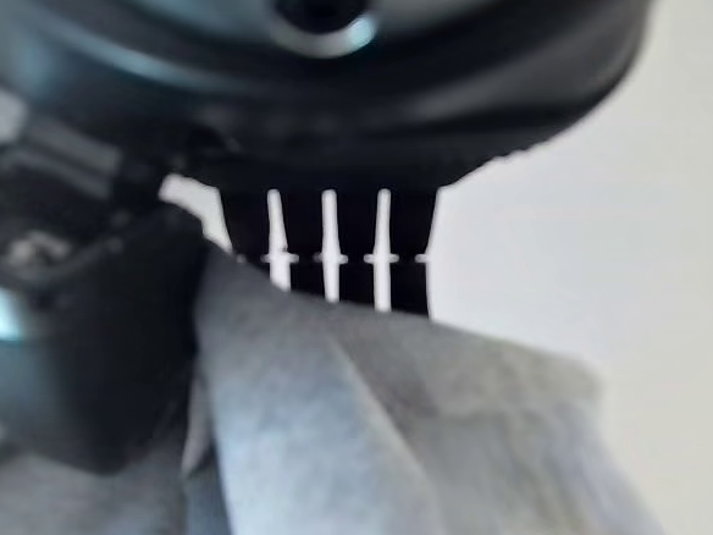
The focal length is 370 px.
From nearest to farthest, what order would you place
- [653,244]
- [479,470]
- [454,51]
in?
[454,51]
[479,470]
[653,244]

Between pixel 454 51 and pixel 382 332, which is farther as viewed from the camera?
pixel 382 332

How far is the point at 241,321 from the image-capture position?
0.239ft

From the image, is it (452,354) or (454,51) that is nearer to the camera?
(454,51)

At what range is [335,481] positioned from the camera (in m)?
0.06

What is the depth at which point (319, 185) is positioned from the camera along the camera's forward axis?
8.2cm

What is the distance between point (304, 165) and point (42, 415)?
6.7cm

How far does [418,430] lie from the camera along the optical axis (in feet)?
0.25

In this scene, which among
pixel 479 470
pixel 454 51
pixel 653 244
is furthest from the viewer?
pixel 653 244

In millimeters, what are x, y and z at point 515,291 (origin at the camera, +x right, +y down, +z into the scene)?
(207, 31, 485)

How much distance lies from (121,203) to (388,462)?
0.06 meters

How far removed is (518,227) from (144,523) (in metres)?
0.51

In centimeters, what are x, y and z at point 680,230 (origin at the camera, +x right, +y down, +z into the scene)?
(35.4, -4.0, 41.2)

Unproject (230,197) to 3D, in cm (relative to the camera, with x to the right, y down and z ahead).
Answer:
(-3.5, -2.0, 10.3)

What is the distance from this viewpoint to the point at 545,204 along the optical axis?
490 mm

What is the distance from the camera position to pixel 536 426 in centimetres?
7.6

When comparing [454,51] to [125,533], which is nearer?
[454,51]

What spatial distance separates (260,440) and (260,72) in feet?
0.18

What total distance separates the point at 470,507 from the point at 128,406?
0.224 ft

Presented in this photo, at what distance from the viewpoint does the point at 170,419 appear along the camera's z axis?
83mm

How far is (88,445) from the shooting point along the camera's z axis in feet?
0.23

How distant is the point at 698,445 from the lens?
0.35 metres

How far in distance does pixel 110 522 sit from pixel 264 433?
0.05 meters
